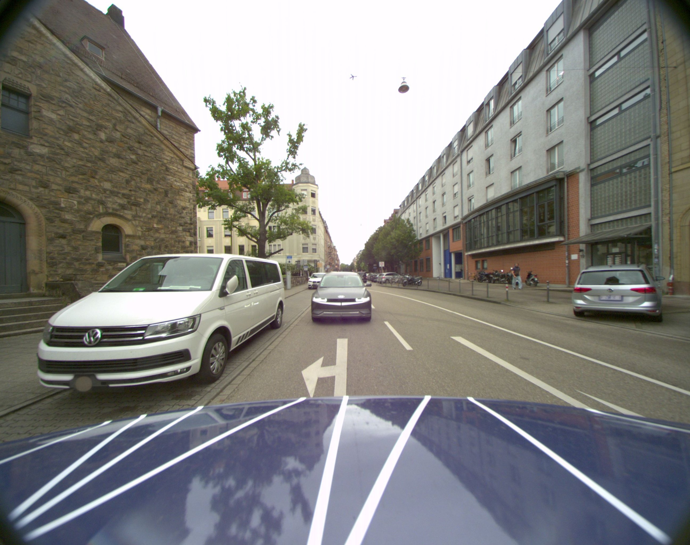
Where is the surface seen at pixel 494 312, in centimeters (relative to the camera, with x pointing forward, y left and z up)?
(999, -609, -154)

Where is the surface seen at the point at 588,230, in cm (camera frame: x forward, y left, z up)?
(1429, -1427, 267)

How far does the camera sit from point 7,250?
7.14 metres

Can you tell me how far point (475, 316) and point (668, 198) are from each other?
10619mm

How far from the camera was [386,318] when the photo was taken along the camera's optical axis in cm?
880

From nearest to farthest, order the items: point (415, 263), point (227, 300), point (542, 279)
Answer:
1. point (227, 300)
2. point (542, 279)
3. point (415, 263)

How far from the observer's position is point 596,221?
1393 cm

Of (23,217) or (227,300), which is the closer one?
(227,300)

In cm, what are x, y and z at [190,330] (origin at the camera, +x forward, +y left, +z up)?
(297, 192, -68)

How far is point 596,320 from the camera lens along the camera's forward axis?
7827mm

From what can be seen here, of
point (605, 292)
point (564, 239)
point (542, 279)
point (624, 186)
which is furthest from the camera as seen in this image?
point (542, 279)

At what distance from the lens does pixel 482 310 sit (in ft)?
34.9

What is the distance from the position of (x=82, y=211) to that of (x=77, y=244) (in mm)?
1170

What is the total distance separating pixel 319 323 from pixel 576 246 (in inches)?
677

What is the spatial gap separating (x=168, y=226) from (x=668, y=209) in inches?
873

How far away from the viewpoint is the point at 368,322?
7.72 meters

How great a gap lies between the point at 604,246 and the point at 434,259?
1024 inches

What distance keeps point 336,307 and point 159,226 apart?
9.15 meters

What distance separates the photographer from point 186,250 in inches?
456

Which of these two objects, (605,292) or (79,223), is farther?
(79,223)

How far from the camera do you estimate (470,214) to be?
25.3 metres

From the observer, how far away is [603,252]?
14376 millimetres

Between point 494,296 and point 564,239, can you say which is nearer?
point 494,296
